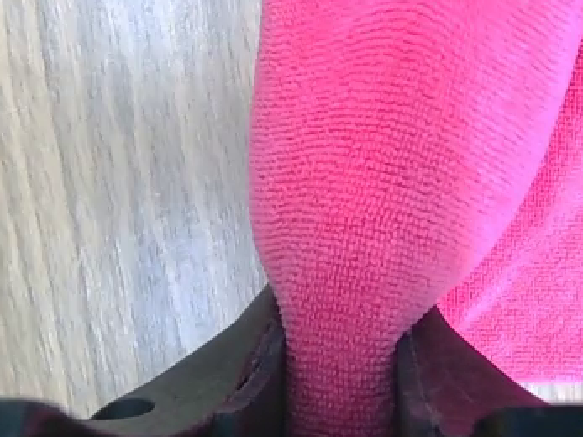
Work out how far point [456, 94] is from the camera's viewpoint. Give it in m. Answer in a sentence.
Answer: From the lens, point [456, 94] is about 0.100 m away.
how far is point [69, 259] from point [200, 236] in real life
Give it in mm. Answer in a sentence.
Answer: The straight-line distance between point [200, 236] and point [69, 259] is 32 mm.
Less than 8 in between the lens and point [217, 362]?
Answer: Yes.
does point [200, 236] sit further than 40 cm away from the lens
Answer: No.
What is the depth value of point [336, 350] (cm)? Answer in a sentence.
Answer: Point [336, 350] lies at roughly 10.2 cm from the camera.
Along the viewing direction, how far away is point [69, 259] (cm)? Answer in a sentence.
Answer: From the viewpoint of this photo, point [69, 259] is 16.7 cm away.
